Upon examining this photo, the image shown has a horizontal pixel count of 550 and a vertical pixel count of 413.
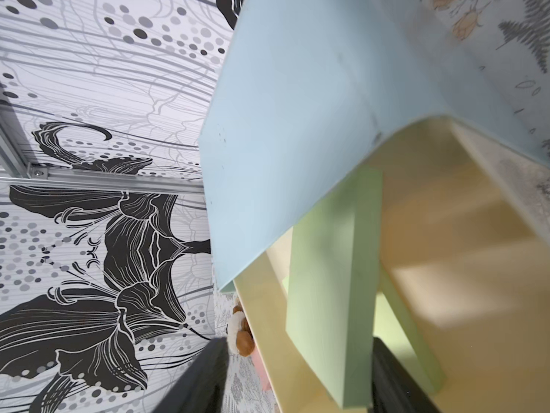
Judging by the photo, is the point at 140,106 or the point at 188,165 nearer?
the point at 140,106

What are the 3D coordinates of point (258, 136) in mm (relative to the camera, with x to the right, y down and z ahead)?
(-8, -34, 130)

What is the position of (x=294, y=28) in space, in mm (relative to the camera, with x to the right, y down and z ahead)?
(9, -69, 104)

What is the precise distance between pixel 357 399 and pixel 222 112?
0.166 meters

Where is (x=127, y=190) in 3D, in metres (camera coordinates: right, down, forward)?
(-0.419, -0.044, 0.751)

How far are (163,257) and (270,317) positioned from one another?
65.5cm

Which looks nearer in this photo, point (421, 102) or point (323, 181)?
point (421, 102)

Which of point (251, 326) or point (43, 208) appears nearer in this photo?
point (251, 326)

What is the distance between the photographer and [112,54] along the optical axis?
398 mm

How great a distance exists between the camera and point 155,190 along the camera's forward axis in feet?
2.575

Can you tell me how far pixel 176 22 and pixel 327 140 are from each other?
1.247ft

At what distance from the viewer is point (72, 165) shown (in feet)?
2.179

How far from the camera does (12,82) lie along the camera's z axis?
0.425 m

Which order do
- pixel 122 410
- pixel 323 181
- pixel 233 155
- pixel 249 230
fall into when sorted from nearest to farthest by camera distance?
pixel 323 181
pixel 249 230
pixel 233 155
pixel 122 410

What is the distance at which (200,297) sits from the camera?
769mm

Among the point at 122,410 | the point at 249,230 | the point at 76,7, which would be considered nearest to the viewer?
the point at 249,230

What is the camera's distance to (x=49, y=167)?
660 millimetres

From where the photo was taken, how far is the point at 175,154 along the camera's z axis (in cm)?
66.7

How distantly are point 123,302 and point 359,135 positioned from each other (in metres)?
0.776

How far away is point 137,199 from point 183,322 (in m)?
0.357

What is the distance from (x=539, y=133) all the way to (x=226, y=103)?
20.6 cm

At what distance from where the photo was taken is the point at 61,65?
16.01 inches

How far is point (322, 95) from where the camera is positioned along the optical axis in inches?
3.48
